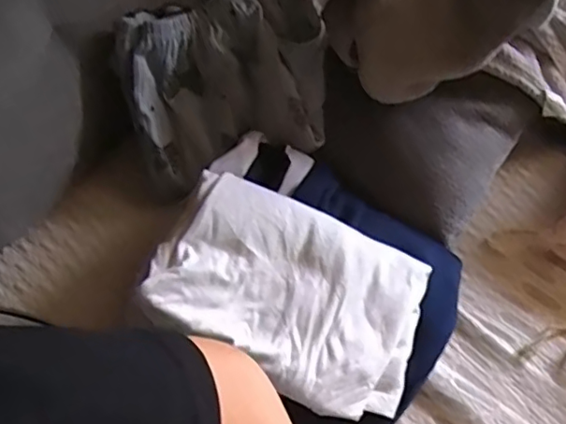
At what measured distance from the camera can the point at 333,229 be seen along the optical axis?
54.2 cm

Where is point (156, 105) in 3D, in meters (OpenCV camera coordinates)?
(-0.131, -0.110, 0.620)

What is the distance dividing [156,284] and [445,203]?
1.004 ft

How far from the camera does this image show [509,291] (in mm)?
604

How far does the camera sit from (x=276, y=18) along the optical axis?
617mm

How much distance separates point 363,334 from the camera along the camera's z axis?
50.9 cm

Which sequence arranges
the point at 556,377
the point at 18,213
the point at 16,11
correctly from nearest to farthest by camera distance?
the point at 16,11
the point at 556,377
the point at 18,213

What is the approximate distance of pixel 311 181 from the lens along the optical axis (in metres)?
0.587

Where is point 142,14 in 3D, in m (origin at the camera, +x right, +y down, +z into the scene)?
(-0.139, -0.195, 0.598)

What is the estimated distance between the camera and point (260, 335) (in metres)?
0.491

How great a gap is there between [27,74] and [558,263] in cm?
57.0

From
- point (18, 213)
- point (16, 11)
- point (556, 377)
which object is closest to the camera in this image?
point (16, 11)

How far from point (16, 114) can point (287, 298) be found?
30.9 centimetres

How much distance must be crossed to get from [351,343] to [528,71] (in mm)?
337

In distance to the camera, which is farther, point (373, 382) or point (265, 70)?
point (265, 70)

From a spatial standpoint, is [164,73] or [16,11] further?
[164,73]

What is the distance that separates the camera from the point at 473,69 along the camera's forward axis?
0.588 metres

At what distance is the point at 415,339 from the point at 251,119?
0.922ft

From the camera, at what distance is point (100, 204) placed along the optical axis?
2.112 feet

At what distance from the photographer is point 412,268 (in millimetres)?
553

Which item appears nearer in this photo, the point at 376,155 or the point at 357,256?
the point at 357,256

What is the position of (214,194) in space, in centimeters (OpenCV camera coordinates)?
(-5.9, -1.5, 51.2)

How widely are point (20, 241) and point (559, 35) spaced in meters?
0.594
